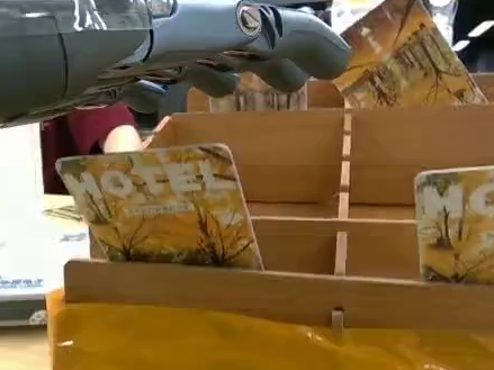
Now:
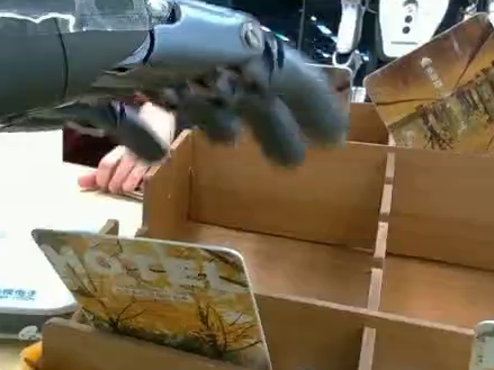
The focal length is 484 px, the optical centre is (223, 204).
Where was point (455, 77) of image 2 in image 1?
[391, 41]
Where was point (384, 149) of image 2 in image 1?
[341, 111]
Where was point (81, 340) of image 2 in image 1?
[99, 269]
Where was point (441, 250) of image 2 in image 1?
[401, 194]
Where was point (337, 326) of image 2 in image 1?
[314, 236]
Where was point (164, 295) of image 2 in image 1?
[169, 207]
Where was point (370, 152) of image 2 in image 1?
[330, 116]
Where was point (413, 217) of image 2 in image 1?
[373, 167]
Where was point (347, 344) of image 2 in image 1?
[324, 254]
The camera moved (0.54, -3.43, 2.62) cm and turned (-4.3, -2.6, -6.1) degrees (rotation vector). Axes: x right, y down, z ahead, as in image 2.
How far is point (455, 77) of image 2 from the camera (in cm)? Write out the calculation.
Same point in image 1: (391, 41)
Lens distortion: small
Corrected for the turn = (391, 41) rotated by (4.3, 2.6, 6.1) degrees = (440, 17)
Disparity in y = 17 - 77 = -60 px
Pixels from centre = 17 - 204 = -187 px
Depth = (focal length × move down - pixels from centre × move ahead) / disparity = (484 × (-3.43) - (-187) × 2.62) / (-60) = (-1660.12 - (-489.94)) / (-60) = -1170.18 / (-60) = 19.5 cm
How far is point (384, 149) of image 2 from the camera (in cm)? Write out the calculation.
Same point in image 1: (341, 111)
Lens distortion: small
Corrected for the turn = (341, 111) rotated by (4.3, 2.6, 6.1) degrees = (378, 86)
Disparity in y = 86 - 149 = -63 px
Pixels from centre = 86 - 204 = -118 px
Depth = (focal length × move down - pixels from centre × move ahead) / disparity = (484 × (-3.43) - (-118) × 2.62) / (-63) = (-1660.12 - (-309.16)) / (-63) = -1350.96 / (-63) = 21.4 cm
